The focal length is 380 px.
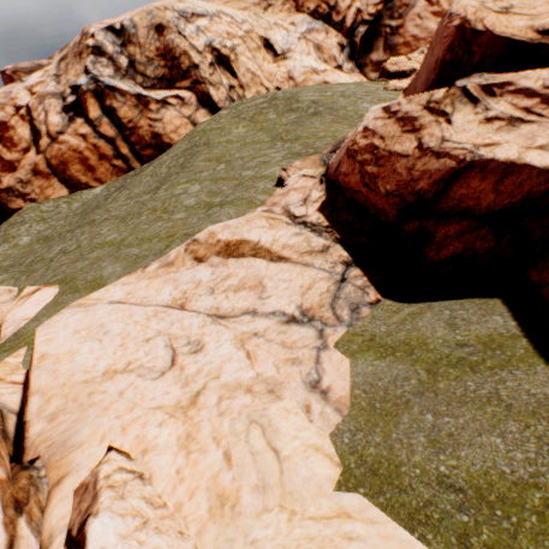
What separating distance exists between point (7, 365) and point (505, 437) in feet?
36.8

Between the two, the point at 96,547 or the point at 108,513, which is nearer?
the point at 96,547

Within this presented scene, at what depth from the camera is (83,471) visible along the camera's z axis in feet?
19.5

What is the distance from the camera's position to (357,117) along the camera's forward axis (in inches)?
1028

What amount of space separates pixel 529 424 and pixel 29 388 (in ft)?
29.1

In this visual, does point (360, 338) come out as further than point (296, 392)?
Yes

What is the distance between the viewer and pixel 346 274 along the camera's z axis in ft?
35.6

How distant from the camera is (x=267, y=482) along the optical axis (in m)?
6.36

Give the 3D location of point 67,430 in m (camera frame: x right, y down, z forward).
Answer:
(-3.74, 2.80, 6.75)

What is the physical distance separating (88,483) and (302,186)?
10.5 metres

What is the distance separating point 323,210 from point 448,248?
145 inches

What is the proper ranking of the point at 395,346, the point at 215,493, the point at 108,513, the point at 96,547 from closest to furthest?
the point at 96,547, the point at 108,513, the point at 215,493, the point at 395,346

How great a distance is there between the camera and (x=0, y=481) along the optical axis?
205 inches

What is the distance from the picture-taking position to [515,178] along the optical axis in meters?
8.65

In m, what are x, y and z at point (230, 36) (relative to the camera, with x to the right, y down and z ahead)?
(-4.48, -23.88, 36.62)

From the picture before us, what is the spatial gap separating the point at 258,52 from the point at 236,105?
29.9 feet

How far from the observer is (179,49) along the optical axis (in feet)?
110

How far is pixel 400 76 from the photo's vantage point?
3951 centimetres

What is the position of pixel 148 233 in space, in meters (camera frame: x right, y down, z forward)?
(-5.62, -1.84, 16.43)

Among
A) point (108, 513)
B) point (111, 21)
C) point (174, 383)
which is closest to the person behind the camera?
point (108, 513)

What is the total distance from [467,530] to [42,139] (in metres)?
38.8

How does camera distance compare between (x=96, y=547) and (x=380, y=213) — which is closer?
(x=96, y=547)

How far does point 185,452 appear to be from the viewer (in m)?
6.65
